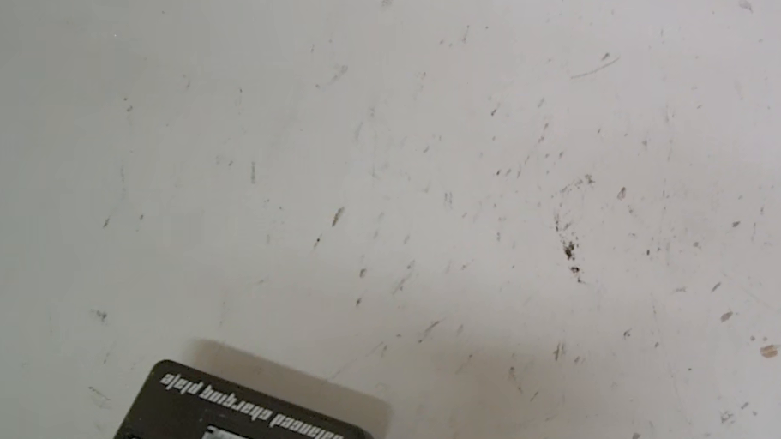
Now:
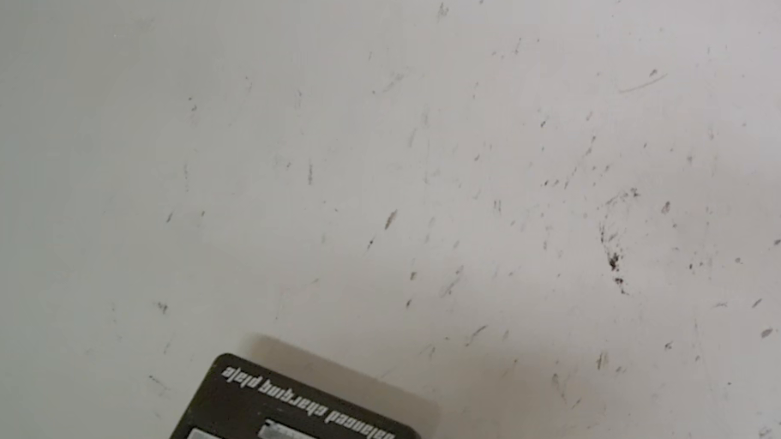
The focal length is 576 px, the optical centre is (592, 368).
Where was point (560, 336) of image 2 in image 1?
[515, 328]
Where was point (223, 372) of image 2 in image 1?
[162, 379]
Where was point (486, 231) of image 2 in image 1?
[437, 223]
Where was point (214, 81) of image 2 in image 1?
[150, 79]
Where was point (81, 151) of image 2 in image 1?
[11, 156]
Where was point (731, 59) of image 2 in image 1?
[685, 40]
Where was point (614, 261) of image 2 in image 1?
[569, 250]
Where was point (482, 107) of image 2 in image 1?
[430, 97]
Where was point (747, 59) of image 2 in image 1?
[701, 40]
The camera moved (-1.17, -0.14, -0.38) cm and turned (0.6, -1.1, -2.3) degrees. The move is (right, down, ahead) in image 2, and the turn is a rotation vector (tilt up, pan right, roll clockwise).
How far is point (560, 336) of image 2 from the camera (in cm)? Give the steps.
Same point in image 1: (515, 328)
Lens distortion: small
Corrected for the turn = (515, 328) rotated by (-0.6, 1.1, 2.3) degrees = (528, 331)
Shift in x = 528 - 560 = -32 px
Pixels from centre = 528 - 592 = -64 px
Depth = (focal length * move right - pixels from centre * move ahead) / shift = (576 * (-1.17) - (-64) * (-0.38)) / (-32) = (-673.92 - 24.32) / (-32) = -698.24 / (-32) = 21.8 cm
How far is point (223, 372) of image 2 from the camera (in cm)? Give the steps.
Same point in image 1: (162, 379)
Lens distortion: small
Corrected for the turn = (162, 379) rotated by (-0.6, 1.1, 2.3) degrees = (179, 368)
Shift in x = 179 - 223 = -44 px
Pixels from centre = 179 - 592 = -413 px
Depth = (focal length * move right - pixels from centre * move ahead) / shift = (576 * (-1.17) - (-413) * (-0.38)) / (-44) = (-673.92 - 156.94) / (-44) = -830.86 / (-44) = 18.9 cm
